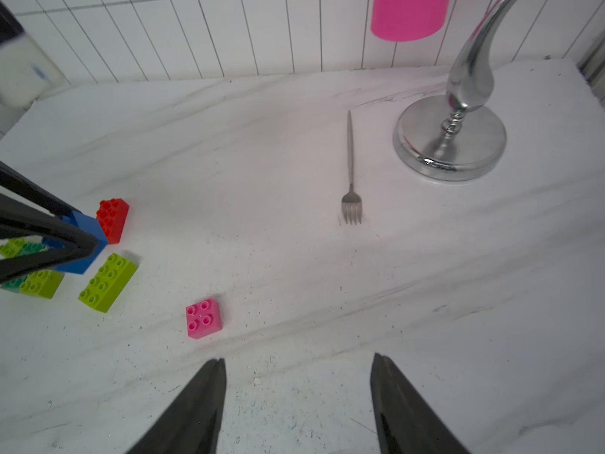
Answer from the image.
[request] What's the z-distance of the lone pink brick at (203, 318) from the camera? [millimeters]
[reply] 278 millimeters
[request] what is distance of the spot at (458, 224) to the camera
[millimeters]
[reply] 330 millimeters
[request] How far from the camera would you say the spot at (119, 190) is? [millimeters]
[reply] 418 millimeters
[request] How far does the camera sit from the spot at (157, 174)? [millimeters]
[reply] 428 millimeters
